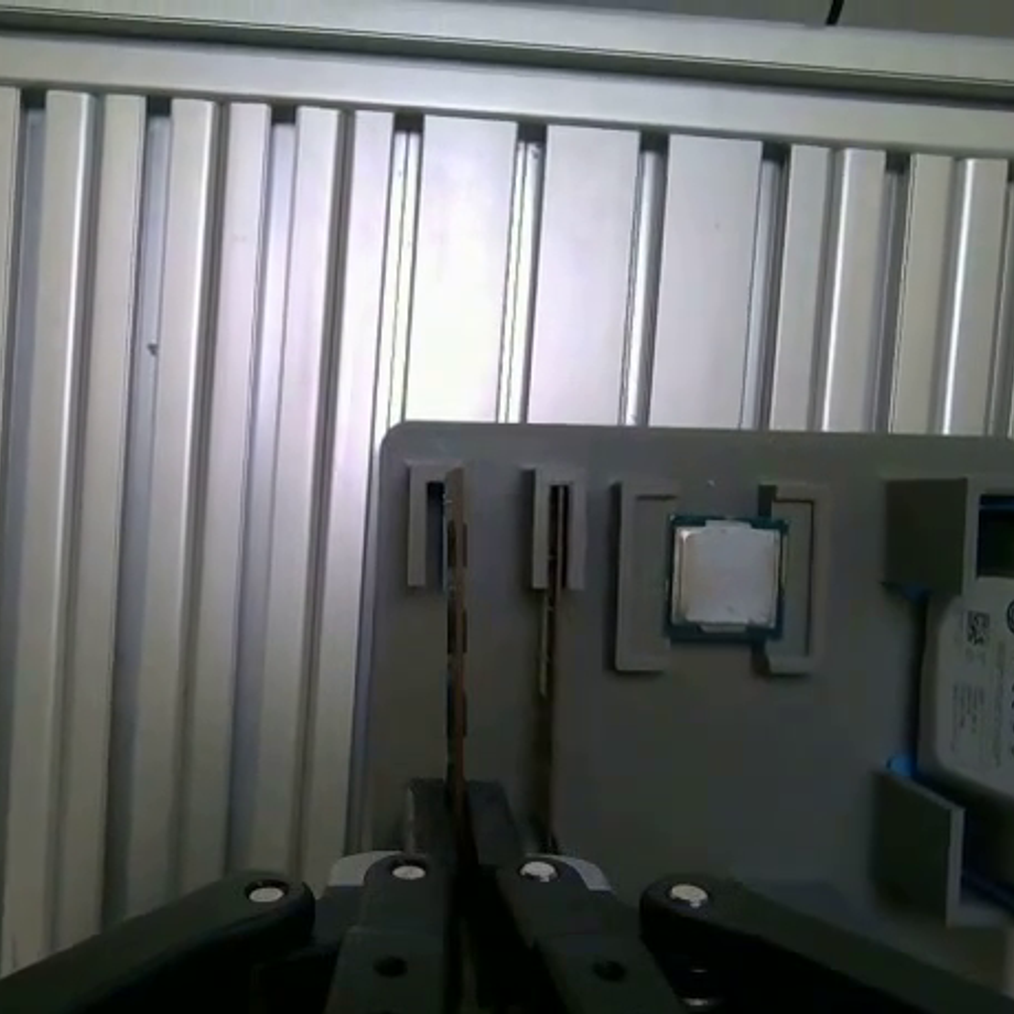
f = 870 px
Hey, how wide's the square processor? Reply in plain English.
Approximately 34 millimeters.
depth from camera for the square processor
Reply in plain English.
It's 258 millimeters away.
